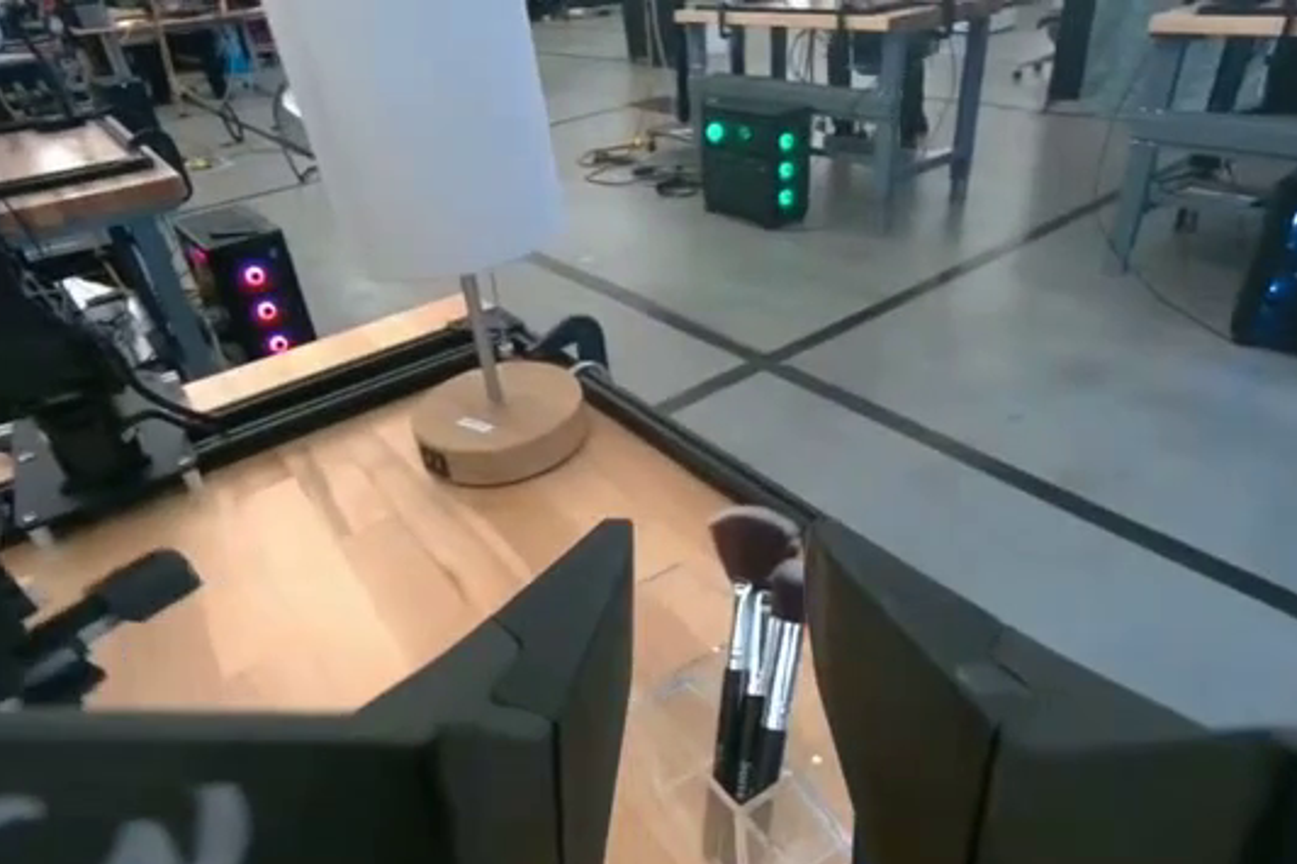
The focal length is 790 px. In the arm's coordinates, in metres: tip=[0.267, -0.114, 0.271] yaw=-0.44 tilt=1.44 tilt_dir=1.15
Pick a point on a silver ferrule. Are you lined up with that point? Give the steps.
Silver ferrule: pixel (784, 631)
Spot straight below the gripper: below the picture
Gap right in the picture ~ 0.031 m
Gap up in the picture ~ 0.171 m
Picture right, in the arm's axes = (cos(yaw), sin(yaw)) = (cos(-0.44), sin(-0.44)) = (0.905, -0.426)
Picture up, in the arm's axes = (-sin(yaw), cos(yaw)) = (0.426, 0.905)
Move = gap right * picture right + gap up * picture up = 0.031 * (0.905, -0.426) + 0.171 * (0.426, 0.905) = (0.101, 0.142) m
New position = tip + move = (0.267, -0.114) + (0.101, 0.142) = (0.368, 0.028) m
Distance to move = sqrt(0.101**2 + 0.142**2) = 0.174 m
Lined up (within 0.02 m)? 0.174 >= 0.02, so no
